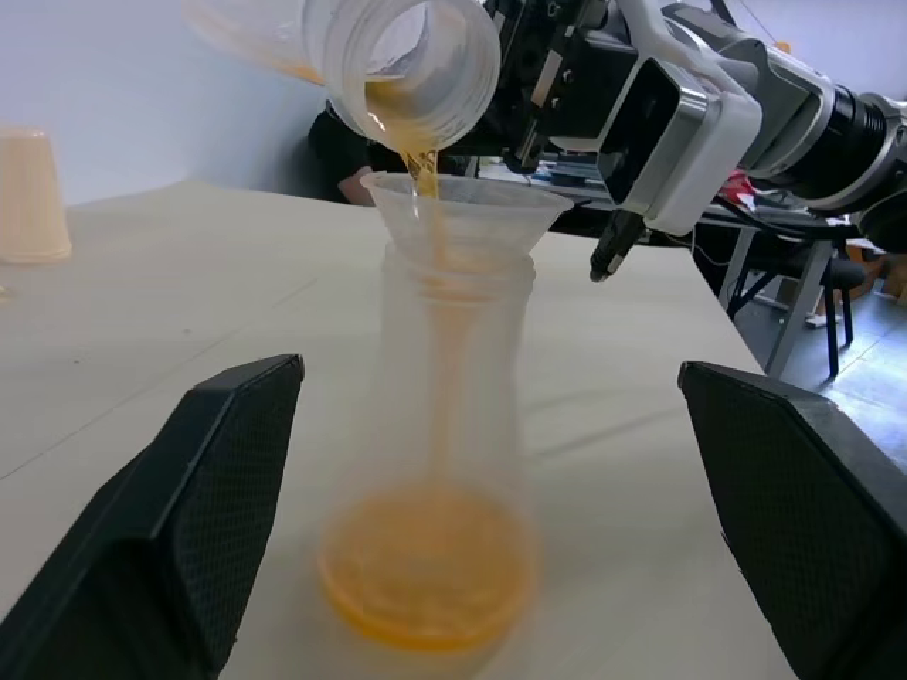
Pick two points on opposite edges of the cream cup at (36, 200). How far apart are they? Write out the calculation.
True span: about 11.7 cm
Edges: (36, 129), (36, 264)
Span in the image = 264 - 129 = 135 px
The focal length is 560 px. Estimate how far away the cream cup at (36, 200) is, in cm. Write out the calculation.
Distance = focal length * true span / span in the image = 560 * 11.7 / 135 = 48.5 cm
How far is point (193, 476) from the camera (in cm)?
6.1
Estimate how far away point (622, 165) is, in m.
0.191
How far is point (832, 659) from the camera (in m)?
0.063
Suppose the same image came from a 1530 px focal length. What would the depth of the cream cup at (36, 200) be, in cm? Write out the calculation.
Distance = focal length * true span / span in the image = 1530 * 11.7 / 135 = 132.6 cm
